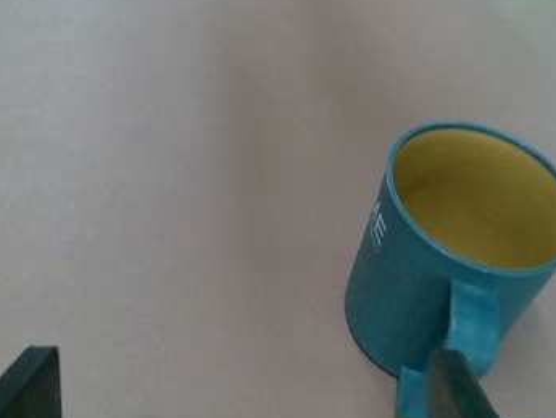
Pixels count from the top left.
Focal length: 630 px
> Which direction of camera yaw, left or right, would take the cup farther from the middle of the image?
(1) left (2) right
1
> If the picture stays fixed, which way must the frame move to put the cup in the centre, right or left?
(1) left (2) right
2
